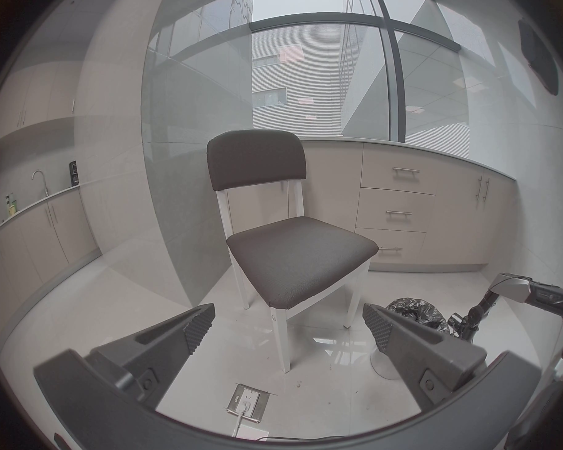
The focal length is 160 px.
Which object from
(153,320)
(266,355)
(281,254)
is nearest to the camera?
(281,254)

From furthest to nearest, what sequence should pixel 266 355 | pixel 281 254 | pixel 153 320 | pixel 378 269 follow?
pixel 378 269
pixel 153 320
pixel 266 355
pixel 281 254

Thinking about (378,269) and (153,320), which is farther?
(378,269)

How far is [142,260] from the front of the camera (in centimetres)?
67.4

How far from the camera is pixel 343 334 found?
1.907 feet

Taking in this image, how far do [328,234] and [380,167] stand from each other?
0.490 metres

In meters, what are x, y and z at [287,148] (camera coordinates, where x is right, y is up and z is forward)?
(0.021, 0.299, 0.588)

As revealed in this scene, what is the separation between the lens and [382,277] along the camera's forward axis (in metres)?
0.894

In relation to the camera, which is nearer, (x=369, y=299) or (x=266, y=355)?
(x=266, y=355)

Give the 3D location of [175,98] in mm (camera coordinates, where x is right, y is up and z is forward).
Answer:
(-449, 535, 483)

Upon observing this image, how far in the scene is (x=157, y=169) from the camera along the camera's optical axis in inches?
19.46

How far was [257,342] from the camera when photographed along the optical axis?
1.885 feet

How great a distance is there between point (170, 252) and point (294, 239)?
52.5 cm

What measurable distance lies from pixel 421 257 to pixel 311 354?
0.862m

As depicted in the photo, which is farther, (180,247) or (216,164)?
(180,247)

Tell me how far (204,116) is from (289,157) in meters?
0.533

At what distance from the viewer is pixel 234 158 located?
491 millimetres

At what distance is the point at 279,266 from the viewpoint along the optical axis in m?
0.360

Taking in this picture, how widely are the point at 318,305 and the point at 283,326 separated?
0.499 metres

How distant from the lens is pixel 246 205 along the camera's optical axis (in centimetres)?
92.4

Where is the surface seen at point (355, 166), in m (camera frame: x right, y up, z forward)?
(0.358, 0.290, 0.710)

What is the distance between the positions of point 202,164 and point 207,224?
32.3 centimetres

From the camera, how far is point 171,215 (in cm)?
59.0
